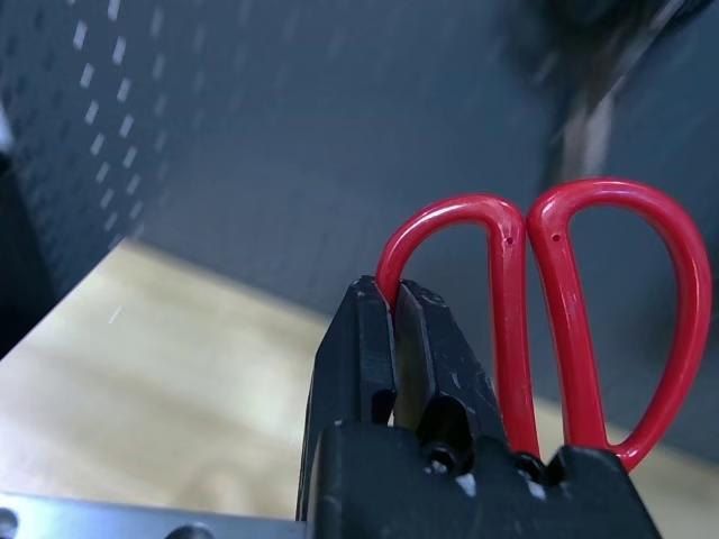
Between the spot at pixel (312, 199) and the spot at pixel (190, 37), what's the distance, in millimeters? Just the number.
109
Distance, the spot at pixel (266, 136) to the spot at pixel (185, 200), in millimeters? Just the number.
87
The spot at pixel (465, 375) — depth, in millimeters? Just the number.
85
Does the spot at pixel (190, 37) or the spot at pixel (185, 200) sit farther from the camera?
spot at pixel (185, 200)
